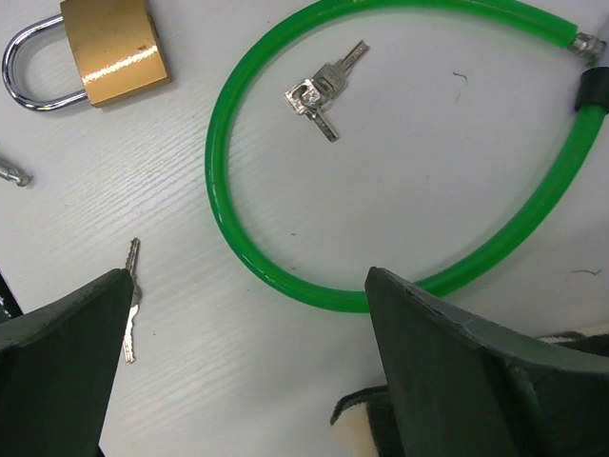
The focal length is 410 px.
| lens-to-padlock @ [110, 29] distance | 0.239 m |
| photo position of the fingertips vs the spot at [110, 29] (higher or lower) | lower |
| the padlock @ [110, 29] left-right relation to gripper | left |
